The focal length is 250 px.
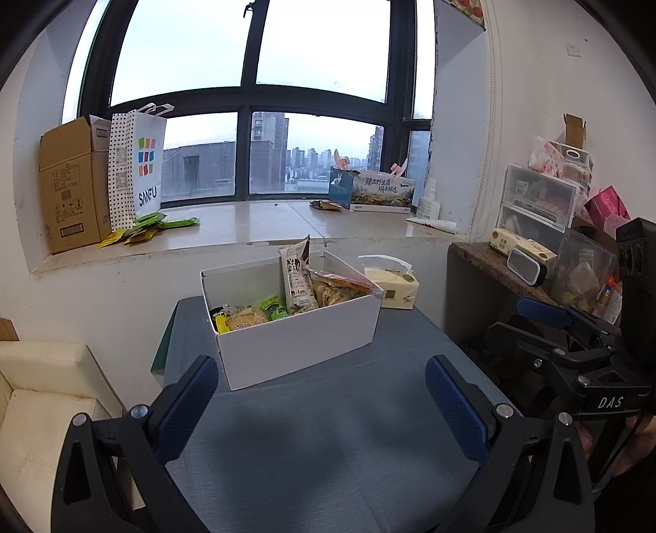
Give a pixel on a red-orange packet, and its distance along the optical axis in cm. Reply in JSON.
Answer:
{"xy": [342, 283], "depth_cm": 44.6}

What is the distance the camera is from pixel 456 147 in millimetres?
762

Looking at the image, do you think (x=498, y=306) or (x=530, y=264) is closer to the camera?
(x=530, y=264)

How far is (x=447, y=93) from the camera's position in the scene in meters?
0.711

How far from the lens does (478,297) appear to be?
1024 mm

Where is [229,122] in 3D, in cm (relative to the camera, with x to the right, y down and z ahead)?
(-40.0, -68.6, 85.7)

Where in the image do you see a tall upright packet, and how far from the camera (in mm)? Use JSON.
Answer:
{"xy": [297, 279], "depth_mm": 475}

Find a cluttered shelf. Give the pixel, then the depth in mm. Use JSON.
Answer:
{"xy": [533, 254], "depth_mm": 559}

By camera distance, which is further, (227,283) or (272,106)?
(272,106)

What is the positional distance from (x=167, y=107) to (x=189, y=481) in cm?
98.5

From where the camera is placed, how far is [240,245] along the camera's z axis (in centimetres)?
56.6

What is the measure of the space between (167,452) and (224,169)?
112.5 cm

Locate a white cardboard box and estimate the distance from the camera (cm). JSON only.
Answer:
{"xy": [295, 345], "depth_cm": 37.9}

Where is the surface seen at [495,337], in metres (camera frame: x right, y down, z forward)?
(0.099, 0.030, 0.118)

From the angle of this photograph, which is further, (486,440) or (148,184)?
(148,184)

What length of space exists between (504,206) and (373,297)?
0.802 m

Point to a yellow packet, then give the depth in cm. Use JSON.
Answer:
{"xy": [222, 324], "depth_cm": 40.8}

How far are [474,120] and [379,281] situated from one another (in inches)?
28.55

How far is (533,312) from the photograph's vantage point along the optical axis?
0.173m

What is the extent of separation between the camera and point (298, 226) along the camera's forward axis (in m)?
0.709

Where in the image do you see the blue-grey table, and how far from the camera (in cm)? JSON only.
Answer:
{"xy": [328, 443], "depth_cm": 29.6}

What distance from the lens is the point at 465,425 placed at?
2.77 inches

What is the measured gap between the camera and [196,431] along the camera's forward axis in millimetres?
279
